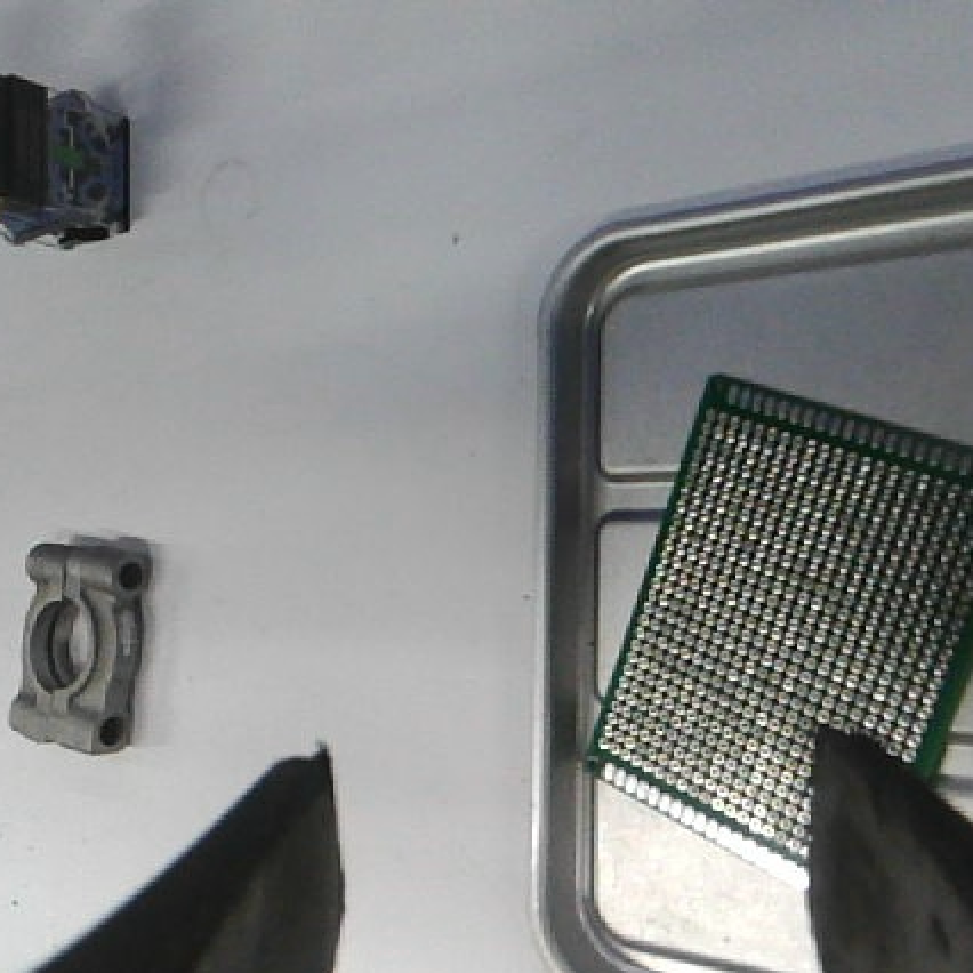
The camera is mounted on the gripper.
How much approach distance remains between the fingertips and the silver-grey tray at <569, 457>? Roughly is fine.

Roughly 12 centimeters.

